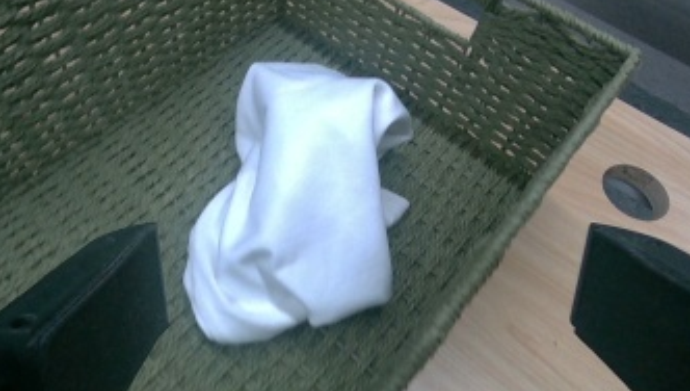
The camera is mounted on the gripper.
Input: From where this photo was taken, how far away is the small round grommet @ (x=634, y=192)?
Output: around 34.7 cm
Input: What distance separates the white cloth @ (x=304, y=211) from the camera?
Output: around 22.8 cm
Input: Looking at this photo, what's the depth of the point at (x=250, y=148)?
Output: around 28.4 cm
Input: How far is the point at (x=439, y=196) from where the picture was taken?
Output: around 31.6 cm
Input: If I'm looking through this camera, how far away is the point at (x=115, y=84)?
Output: around 29.4 cm
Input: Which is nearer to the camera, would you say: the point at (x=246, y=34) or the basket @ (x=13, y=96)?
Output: the basket @ (x=13, y=96)
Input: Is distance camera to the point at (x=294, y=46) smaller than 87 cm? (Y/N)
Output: Y
